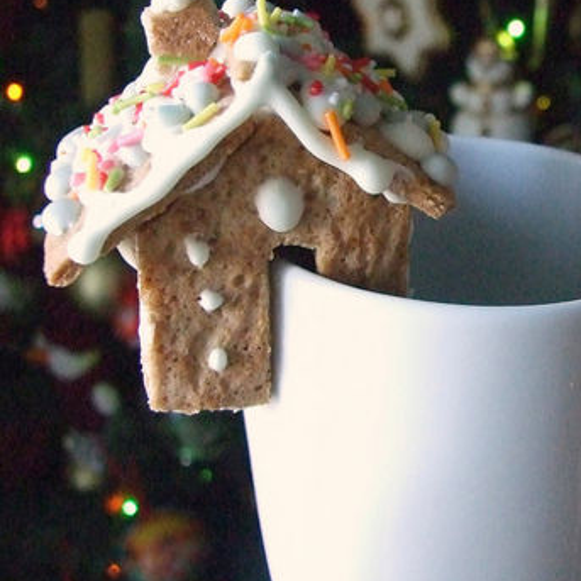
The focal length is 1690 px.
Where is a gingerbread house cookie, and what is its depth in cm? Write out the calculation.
Pixel: (239, 177)
Endpoints: (163, 405), (290, 14)
Apparent size = √((290 − 163)² + (405 − 14)²) = 411 px
Real size ≈ 7.6 cm
Distance from the camera = focal length × real size / apparent size = 1690 × 7.6 / 411 = 31.3 cm
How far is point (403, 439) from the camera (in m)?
0.320
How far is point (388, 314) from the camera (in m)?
0.311
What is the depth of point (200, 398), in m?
0.320
